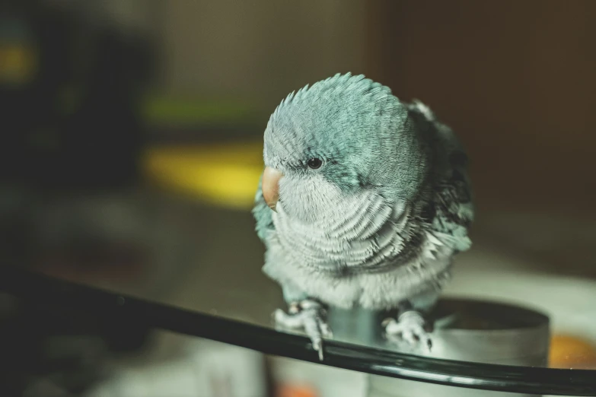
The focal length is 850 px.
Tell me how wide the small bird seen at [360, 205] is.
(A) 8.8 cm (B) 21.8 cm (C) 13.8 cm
A
